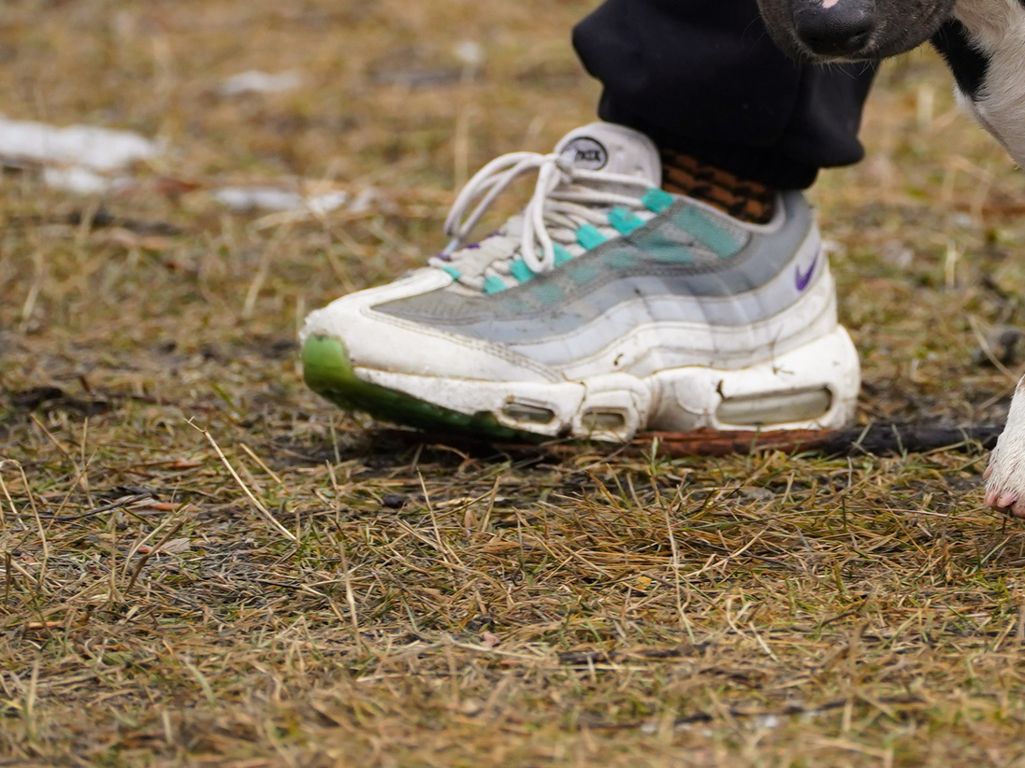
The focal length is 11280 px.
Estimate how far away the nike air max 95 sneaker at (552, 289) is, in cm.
569.0
